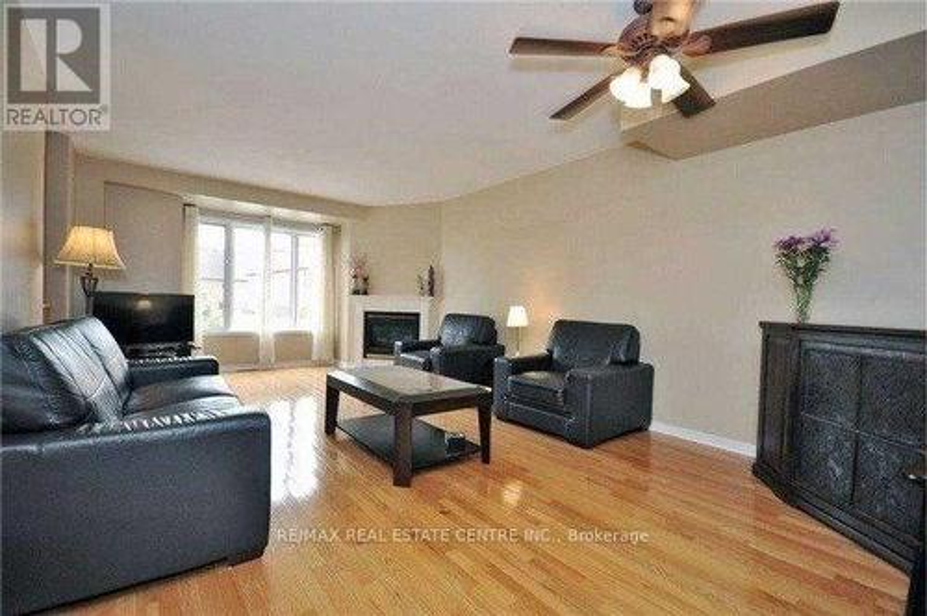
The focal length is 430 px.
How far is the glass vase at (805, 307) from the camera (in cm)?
278.3
